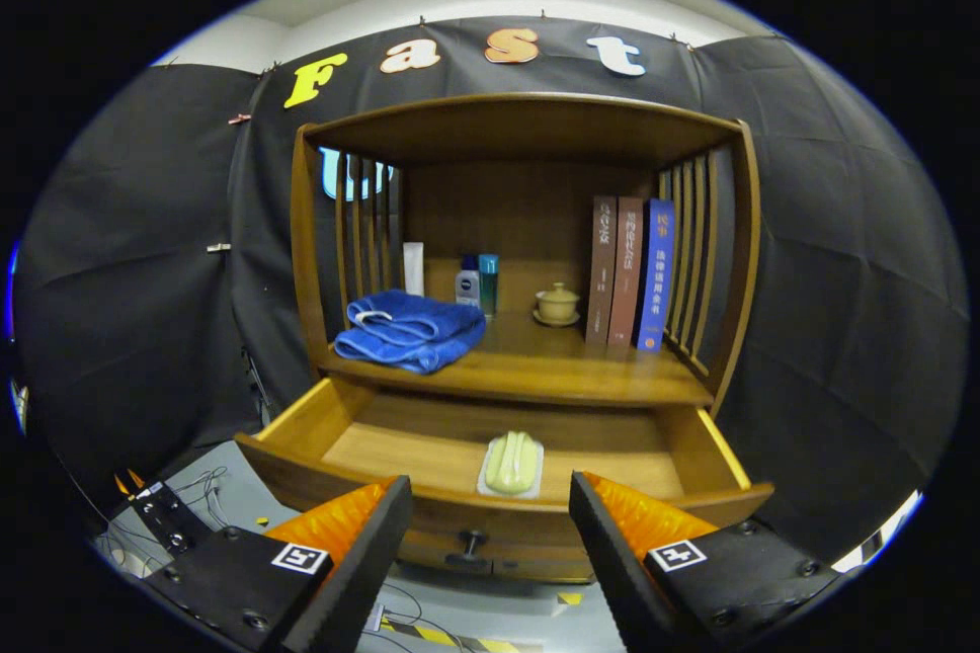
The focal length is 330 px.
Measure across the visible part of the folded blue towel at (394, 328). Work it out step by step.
Physical size ≈ 19.6 cm
Edges: (348, 318), (475, 346)
Size in pixels = √((475 - 348)² + (346 - 318)²) = 130 px
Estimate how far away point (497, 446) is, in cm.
40.1
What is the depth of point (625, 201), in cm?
43.2
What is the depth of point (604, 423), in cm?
47.9
